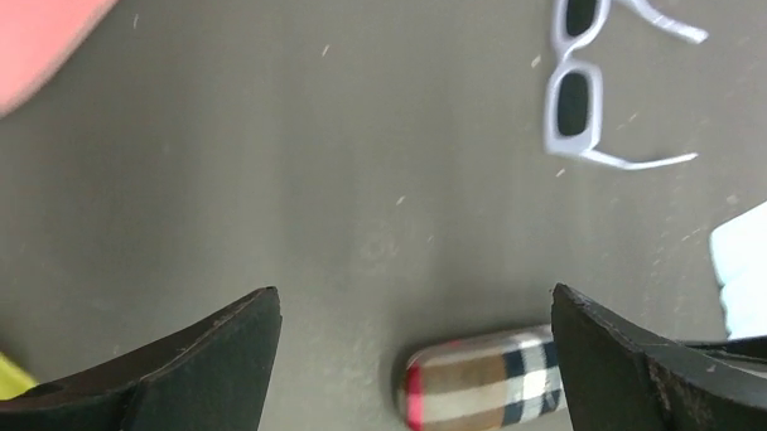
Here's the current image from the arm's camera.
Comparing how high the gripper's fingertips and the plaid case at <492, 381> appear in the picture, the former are higher.
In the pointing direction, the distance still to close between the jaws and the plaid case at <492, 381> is 6 centimetres.
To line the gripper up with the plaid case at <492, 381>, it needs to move 5 centimetres to the right.
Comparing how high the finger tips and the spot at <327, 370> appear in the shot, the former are higher.
